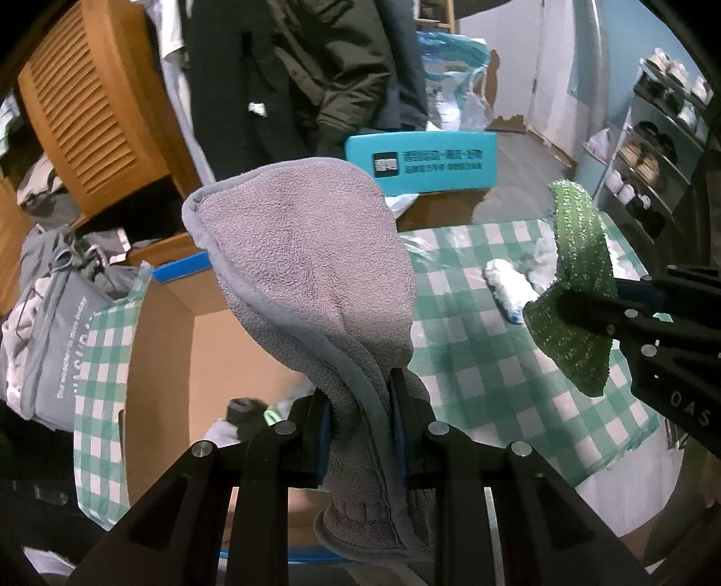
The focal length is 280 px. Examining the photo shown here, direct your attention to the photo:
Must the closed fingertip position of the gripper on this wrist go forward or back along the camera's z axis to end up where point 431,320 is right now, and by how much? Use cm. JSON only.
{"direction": "forward", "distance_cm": 19.6}

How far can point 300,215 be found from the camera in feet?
0.39

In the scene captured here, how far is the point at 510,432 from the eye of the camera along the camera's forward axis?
24.7 centimetres

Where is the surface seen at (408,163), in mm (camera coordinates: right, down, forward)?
(100, -279, 493)

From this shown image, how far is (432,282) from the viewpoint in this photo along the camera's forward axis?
0.36 metres

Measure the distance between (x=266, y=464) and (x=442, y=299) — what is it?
315 mm

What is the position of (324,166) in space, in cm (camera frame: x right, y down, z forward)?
(-1.7, -7.0, 12.7)

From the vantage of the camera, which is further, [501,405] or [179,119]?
[179,119]

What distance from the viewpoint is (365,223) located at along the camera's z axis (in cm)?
12.7

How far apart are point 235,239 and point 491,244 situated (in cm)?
38.1

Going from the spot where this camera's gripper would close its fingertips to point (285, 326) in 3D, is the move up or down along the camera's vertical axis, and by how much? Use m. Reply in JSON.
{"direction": "up", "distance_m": 0.027}

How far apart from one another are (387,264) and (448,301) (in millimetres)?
240

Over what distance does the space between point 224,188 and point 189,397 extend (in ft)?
1.00

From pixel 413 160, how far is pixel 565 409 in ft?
1.64

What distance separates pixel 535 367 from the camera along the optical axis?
0.29 m

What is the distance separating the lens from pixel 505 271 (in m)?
0.32

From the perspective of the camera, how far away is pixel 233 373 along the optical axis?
0.32 meters

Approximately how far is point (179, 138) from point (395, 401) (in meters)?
0.80

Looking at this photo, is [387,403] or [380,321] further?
[380,321]

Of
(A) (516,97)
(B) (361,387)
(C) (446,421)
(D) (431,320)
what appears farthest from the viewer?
(A) (516,97)

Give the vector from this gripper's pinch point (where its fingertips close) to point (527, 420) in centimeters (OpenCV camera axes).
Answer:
(19.4, 9.9, 12.2)

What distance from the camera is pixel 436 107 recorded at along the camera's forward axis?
464 millimetres

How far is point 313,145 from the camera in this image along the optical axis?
53.6 centimetres

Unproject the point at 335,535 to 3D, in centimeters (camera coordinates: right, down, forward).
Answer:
(-1.2, 11.9, 10.4)

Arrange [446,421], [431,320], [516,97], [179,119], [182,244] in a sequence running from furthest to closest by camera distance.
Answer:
1. [516,97]
2. [182,244]
3. [179,119]
4. [431,320]
5. [446,421]

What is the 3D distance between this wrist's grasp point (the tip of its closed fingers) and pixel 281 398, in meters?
0.20

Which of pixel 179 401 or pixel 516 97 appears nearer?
pixel 179 401
